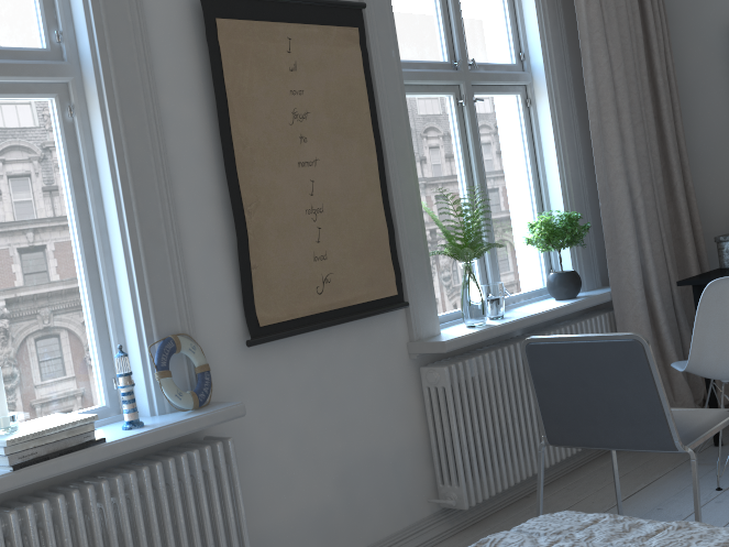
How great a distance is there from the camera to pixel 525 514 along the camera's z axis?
3.83 m

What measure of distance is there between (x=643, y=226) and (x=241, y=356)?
7.35 feet

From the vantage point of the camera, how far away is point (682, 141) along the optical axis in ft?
16.2

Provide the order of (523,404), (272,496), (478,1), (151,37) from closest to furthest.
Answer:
(151,37) → (272,496) → (523,404) → (478,1)

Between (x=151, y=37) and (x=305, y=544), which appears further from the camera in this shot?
(x=305, y=544)

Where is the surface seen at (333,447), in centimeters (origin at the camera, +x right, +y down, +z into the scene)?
(-11, 60, 336)

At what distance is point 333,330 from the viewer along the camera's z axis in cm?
341

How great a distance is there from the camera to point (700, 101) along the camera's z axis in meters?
4.99

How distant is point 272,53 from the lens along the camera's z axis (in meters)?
3.23

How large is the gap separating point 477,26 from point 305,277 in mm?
1731

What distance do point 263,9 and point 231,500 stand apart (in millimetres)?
1583

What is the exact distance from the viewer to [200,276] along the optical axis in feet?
9.85

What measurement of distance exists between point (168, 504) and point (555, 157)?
262cm

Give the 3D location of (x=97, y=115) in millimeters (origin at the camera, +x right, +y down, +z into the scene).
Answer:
(-773, -458, 2805)

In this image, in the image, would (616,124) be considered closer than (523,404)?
No

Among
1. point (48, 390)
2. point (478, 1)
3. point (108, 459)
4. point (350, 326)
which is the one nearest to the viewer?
point (108, 459)

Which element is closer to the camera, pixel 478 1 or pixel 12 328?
pixel 12 328

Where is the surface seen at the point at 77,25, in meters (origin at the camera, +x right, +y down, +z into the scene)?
(-0.83, -0.72, 2.81)

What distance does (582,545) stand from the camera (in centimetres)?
170

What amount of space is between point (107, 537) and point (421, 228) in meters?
1.74

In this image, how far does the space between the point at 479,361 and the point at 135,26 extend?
5.87 feet

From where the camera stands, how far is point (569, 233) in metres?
4.31

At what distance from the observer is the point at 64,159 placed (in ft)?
9.23
